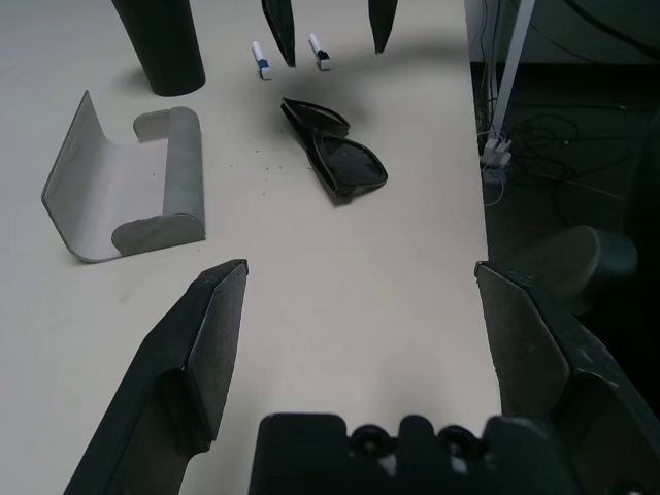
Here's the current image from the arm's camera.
Along the camera's viewing axis, point [358, 143] is 12.5 in out.
Ranking point [398, 209] and point [44, 142] by depth, the farther comes out as point [44, 142].
The depth of point [211, 248] is 10.3 in.
Out of point [54, 249] and point [367, 389], the one further from the camera is point [54, 249].
